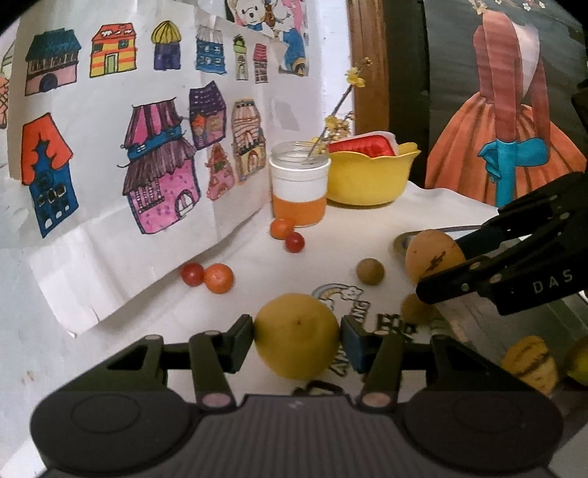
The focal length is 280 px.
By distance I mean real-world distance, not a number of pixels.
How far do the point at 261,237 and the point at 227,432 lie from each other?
324 mm

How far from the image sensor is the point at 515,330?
191mm

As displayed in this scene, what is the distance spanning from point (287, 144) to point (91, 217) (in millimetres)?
292

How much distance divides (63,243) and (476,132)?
0.896 m

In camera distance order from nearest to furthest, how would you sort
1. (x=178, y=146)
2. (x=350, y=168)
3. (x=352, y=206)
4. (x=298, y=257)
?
(x=178, y=146) < (x=298, y=257) < (x=350, y=168) < (x=352, y=206)

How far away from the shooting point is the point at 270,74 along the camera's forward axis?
33.5 cm

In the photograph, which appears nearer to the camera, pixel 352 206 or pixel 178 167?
pixel 178 167

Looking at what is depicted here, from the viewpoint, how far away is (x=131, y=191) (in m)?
0.189

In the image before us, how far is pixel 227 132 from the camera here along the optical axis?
0.893 ft

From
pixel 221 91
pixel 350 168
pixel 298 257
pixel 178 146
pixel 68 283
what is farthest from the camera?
pixel 350 168

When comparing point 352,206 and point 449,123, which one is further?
point 449,123

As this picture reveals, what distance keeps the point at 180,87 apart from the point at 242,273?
20.3 centimetres

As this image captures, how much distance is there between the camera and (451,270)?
5.68 inches

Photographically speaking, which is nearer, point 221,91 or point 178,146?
point 178,146

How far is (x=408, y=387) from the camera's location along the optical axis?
0.542 ft

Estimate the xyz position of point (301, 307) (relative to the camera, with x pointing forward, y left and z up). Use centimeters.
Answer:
(15.0, -0.3, -2.9)

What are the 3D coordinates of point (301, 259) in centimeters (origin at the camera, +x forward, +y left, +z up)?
(32.0, -0.6, -0.5)

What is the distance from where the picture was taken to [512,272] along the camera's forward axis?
9.8cm

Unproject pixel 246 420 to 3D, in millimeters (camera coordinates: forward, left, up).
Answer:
(52, 11, -37)

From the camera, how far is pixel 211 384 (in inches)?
2.64

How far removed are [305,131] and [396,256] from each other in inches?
12.06

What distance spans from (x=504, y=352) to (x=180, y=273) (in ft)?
1.049

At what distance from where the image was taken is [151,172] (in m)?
0.200
